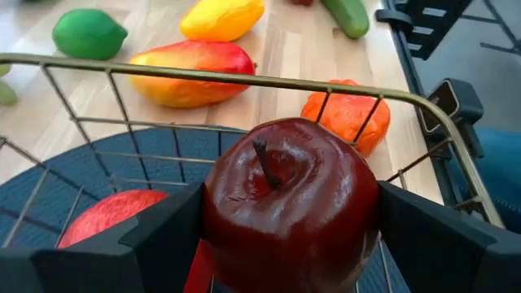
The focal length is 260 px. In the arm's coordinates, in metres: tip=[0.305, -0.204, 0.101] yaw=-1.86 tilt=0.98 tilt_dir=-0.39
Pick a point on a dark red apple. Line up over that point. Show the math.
Dark red apple: pixel (290, 207)
Spot straight below the gripper: (286, 195)
Gap right in the image ~ -0.006 m
Gap up in the image ~ -0.015 m
Image right, in the arm's axes = (cos(yaw), sin(yaw)) = (cos(-1.86), sin(-1.86)) = (-0.285, -0.958)
Image up, in the arm's axes = (-sin(yaw), cos(yaw)) = (0.958, -0.285)
Move = gap right * image right + gap up * image up = -0.006 * (-0.285, -0.958) + (-0.015) * (0.958, -0.285) = (-0.013, 0.010) m
New position = tip + move = (0.305, -0.204) + (-0.013, 0.010) = (0.292, -0.194) m
Length of the move = sqrt((-0.013)**2 + 0.010**2) = 0.016 m
Lined up to begin with (within 0.02 m)? 0.016 < 0.02, so yes
